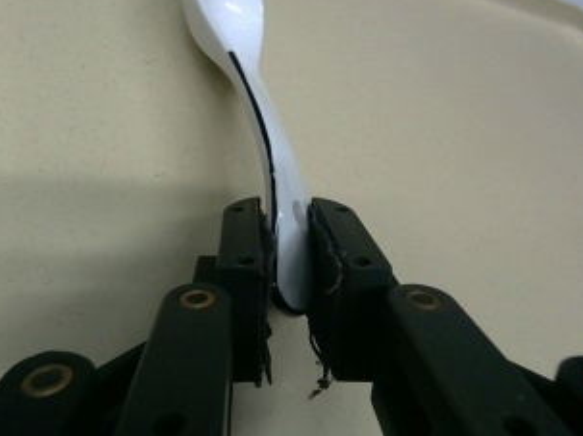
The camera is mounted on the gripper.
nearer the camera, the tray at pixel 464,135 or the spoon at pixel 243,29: the spoon
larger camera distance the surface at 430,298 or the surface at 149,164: the surface at 149,164
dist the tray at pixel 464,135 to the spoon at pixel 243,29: 0.12 m
